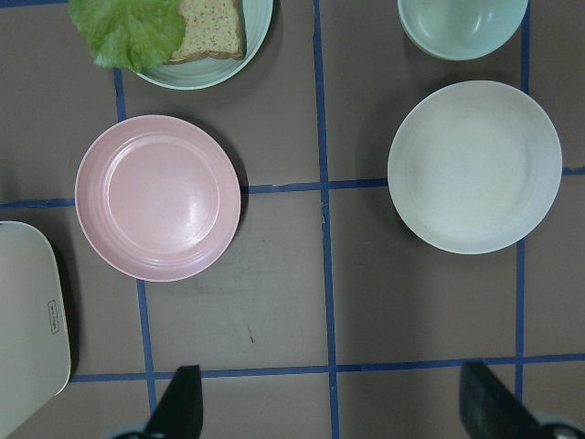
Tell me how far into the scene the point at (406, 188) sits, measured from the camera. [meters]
About 0.504 m.
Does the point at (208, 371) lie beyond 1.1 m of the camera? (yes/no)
No.
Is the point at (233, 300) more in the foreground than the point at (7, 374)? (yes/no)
No.
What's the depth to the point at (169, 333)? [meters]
About 0.551 m.
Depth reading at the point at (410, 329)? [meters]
About 0.542 m.
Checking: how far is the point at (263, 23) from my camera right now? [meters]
About 0.482 m.
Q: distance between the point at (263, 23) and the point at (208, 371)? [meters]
About 0.438 m.
